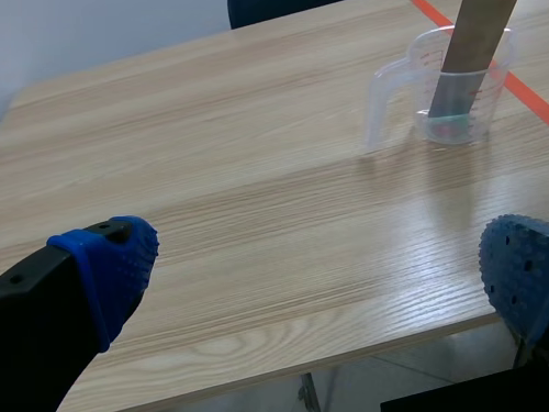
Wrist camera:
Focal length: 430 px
Operator: Tell me the distance between pixel column 261, row 145 and pixel column 321, row 26. Give it in millimetres.
Robot: 289mm
Operator: Tell which is farther away: pixel column 292, row 340 or pixel column 301, row 215.
Robot: pixel column 301, row 215
Operator: I want to know how far pixel column 261, row 145 is from the camera. Give it in millimetres.
Robot: 480mm
Operator: Identify whichever of pixel column 56, row 260 and pixel column 258, row 188 lies farther from the camera.
Robot: pixel column 258, row 188
Operator: the depth at pixel column 321, row 26, in millimetres?
Robot: 663mm
